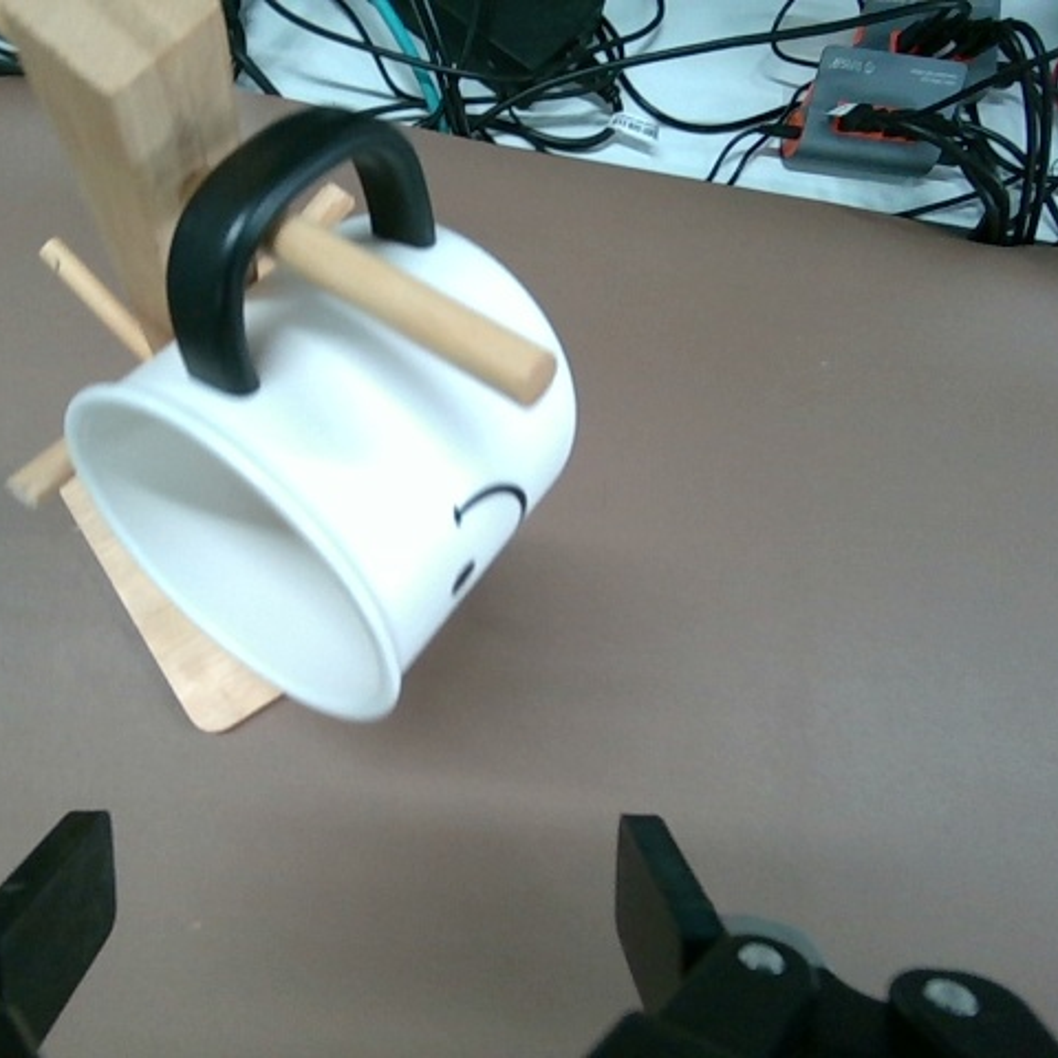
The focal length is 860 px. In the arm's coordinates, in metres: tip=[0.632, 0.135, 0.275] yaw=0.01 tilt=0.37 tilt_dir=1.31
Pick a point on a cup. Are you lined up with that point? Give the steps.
Cup: at (316, 486)
Going straight down, the gripper lands at: (347, 808)
Offset right in the picture ≈ -0.009 m
Offset up in the picture ≈ 0.067 m
Picture right, in the arm's axes = (cos(yaw), sin(yaw)) = (cos(0.01), sin(0.01)) = (1.000, 0.010)
Picture up, in the arm's axes = (-sin(yaw), cos(yaw)) = (-0.010, 1.000)
Move = offset right × picture right + offset up × picture up = -0.009 × (1.000, 0.010) + 0.067 × (-0.010, 1.000) = (-0.010, 0.067) m
Goal = tip + move = (0.632, 0.135) + (-0.010, 0.067) = (0.622, 0.202) m
Distance to move = √((-0.010)² + 0.067²) = 0.068 m
Lined up (within 0.02 m)? 0.068 ≥ 0.02, so no
